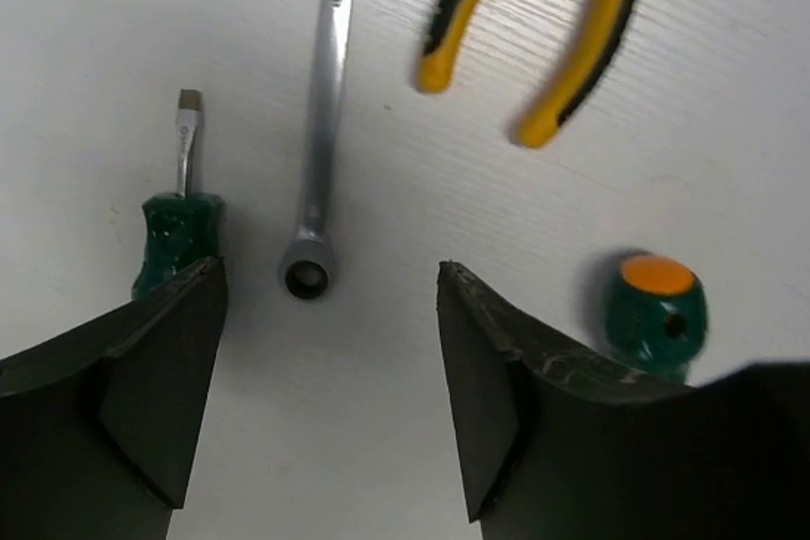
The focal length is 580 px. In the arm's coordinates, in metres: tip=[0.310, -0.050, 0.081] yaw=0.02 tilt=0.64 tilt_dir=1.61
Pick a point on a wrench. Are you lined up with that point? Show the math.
Wrench: at (306, 270)
Going straight down, the gripper lands at: (338, 210)
Gap right in the image ≈ -0.012 m
Gap up in the image ≈ -0.023 m
Image right, in the arm's axes = (cos(yaw), sin(yaw)) = (cos(0.02), sin(0.02)) = (1.000, 0.020)
Image up, in the arm's axes = (-sin(yaw), cos(yaw)) = (-0.020, 1.000)
Move = gap right * image right + gap up * image up = -0.012 * (1.000, 0.020) + (-0.023) * (-0.020, 1.000) = (-0.012, -0.023) m
Target = tip + move = (0.310, -0.050) + (-0.012, -0.023) = (0.298, -0.073) m
Distance to move = sqrt((-0.012)^2 + (-0.023)^2) = 0.026 m
Lined up (within 0.02 m)? 0.026 >= 0.02, so no
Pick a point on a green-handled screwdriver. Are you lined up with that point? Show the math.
Green-handled screwdriver: at (181, 218)
Going straight down, the gripper lands at: (338, 210)
Gap right in the image ≈ -0.052 m
Gap up in the image ≈ 0.003 m
Image right, in the arm's axes = (cos(yaw), sin(yaw)) = (cos(0.02), sin(0.02)) = (1.000, 0.020)
Image up, in the arm's axes = (-sin(yaw), cos(yaw)) = (-0.020, 1.000)
Move = gap right * image right + gap up * image up = -0.052 * (1.000, 0.020) + 0.003 * (-0.020, 1.000) = (-0.052, 0.002) m
Target = tip + move = (0.310, -0.050) + (-0.052, 0.002) = (0.258, -0.048) m
Distance to move = sqrt((-0.052)^2 + 0.002^2) = 0.052 m
Lined up (within 0.02 m)? 0.052 >= 0.02, so no
